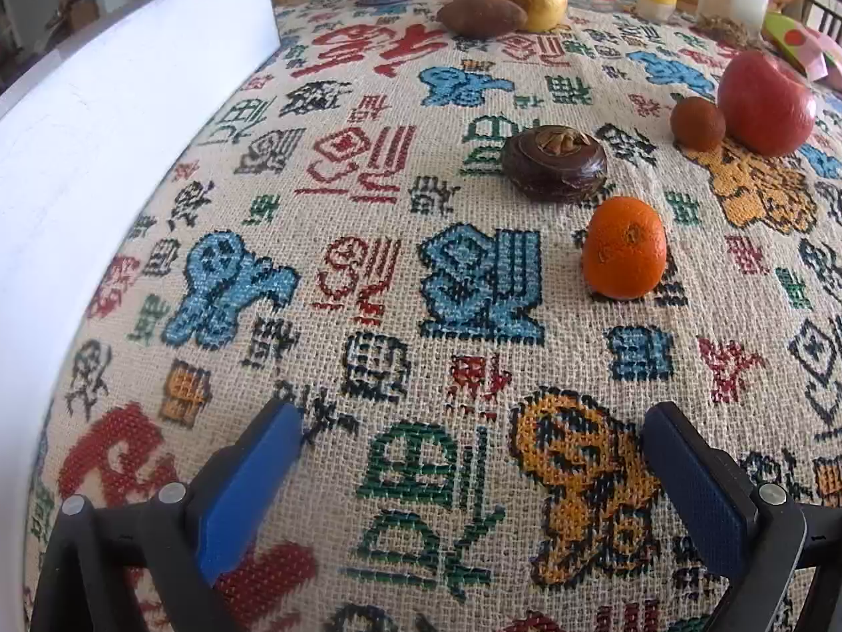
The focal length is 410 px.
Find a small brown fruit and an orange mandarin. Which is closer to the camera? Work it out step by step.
Small brown fruit: pixel (697, 124), depth ≈ 17.7 cm
Orange mandarin: pixel (625, 246), depth ≈ 11.6 cm
Compare the depths: 11.6 < 17.7
Closer: orange mandarin
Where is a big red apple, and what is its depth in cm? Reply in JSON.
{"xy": [767, 104], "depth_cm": 16.4}
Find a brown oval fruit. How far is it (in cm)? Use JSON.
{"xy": [481, 14], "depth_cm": 25.6}
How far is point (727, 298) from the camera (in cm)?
13.3
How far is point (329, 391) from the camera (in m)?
0.12
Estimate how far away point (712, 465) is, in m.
0.07
